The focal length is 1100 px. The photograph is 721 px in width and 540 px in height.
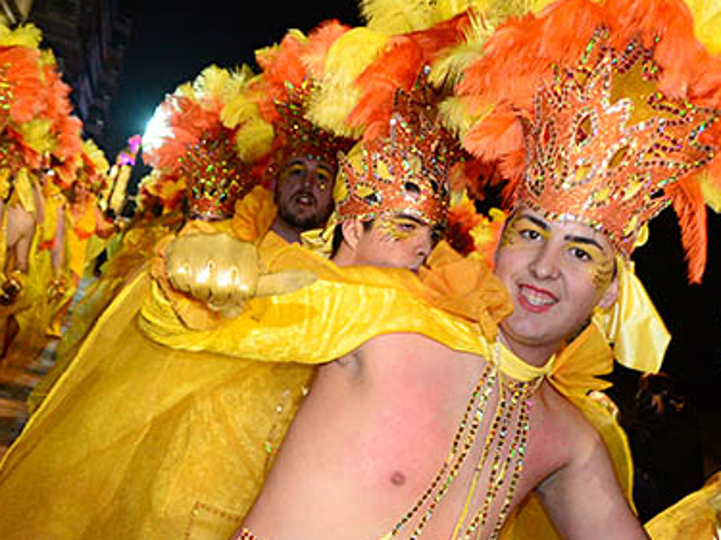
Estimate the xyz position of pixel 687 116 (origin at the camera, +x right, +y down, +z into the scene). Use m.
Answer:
(0.74, -0.35, 2.53)

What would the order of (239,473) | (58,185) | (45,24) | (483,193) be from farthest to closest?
(45,24)
(58,185)
(483,193)
(239,473)

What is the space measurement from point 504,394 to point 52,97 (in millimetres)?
8012

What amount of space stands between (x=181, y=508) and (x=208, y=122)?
4.84 meters

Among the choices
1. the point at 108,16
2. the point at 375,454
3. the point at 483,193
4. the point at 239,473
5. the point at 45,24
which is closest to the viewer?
the point at 375,454

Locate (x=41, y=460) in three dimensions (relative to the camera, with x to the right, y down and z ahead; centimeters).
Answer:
(-84, 50, 286)

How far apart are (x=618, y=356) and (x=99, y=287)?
18.8 feet

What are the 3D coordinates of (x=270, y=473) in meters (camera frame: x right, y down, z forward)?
(-0.22, 0.49, 2.62)

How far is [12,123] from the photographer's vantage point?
8.02 m

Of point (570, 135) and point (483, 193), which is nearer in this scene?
point (570, 135)

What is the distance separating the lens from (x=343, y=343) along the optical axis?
97.0 inches

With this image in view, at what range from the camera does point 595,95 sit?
2.53 metres

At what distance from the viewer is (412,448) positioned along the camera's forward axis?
2.51 meters

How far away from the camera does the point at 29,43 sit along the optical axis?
7.51m

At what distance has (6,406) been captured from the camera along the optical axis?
12144 millimetres

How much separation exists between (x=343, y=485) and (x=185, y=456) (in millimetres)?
620

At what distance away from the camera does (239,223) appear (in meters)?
5.82

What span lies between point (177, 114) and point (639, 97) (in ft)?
18.3

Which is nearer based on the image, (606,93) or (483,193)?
(606,93)

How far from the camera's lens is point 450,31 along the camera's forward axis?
2897mm

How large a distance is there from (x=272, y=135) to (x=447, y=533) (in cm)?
362

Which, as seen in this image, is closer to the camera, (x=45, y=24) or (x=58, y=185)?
(x=58, y=185)

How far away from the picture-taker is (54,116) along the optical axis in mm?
10599
